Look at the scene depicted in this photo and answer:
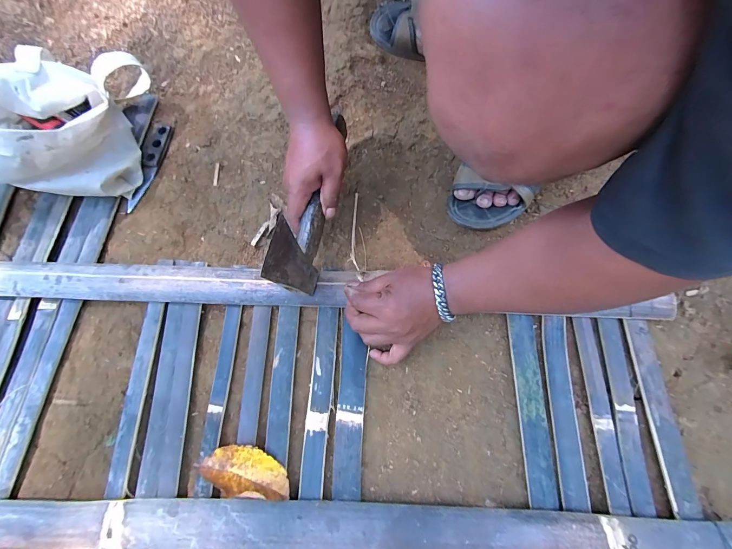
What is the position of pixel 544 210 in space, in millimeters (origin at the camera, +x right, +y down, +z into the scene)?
(263, -93, 485)

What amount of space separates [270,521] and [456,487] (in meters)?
0.213

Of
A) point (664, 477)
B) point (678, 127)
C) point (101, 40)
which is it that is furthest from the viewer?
point (101, 40)

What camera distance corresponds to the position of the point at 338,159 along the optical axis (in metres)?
0.393

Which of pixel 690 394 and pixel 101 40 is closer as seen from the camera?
pixel 690 394

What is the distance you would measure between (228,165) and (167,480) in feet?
1.437

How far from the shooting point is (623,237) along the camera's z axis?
18.7cm

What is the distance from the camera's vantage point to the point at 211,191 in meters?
0.514

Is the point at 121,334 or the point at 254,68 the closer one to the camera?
the point at 121,334

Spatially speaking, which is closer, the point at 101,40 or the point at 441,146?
the point at 441,146

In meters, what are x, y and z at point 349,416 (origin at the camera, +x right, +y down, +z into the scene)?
(-0.020, 0.172, 0.401)

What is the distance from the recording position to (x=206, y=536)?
35.8cm

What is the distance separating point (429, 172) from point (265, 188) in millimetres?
255

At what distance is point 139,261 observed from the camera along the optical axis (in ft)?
1.595

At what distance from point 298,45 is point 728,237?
0.357 m

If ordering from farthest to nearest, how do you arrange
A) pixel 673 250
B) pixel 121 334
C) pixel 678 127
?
pixel 121 334
pixel 673 250
pixel 678 127

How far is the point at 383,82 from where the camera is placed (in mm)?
564

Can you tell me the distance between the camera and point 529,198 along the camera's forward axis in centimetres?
47.0

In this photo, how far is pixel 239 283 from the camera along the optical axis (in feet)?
1.446

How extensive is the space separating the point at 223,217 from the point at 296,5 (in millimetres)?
297

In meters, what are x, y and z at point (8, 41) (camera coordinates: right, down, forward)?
(-0.664, -0.432, 0.613)

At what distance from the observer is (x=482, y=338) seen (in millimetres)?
442

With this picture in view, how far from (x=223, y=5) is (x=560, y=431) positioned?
87.1 centimetres
